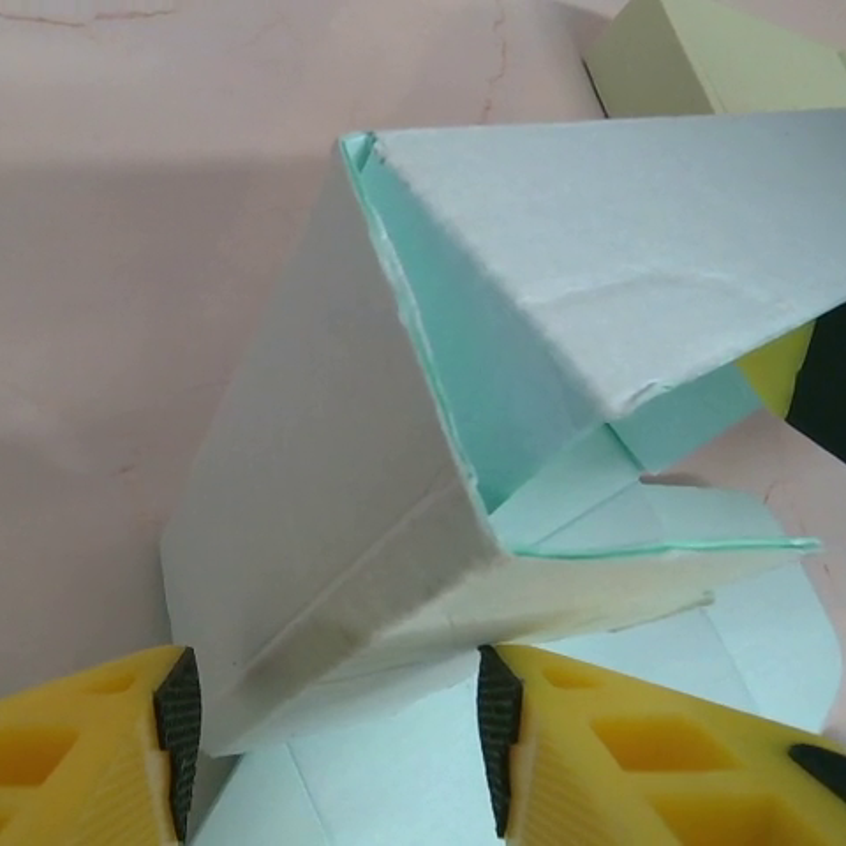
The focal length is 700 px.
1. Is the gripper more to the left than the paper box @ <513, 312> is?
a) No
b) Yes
b
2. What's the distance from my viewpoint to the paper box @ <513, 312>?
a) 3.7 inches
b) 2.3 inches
b
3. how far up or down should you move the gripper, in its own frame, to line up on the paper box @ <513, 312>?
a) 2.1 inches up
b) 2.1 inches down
a
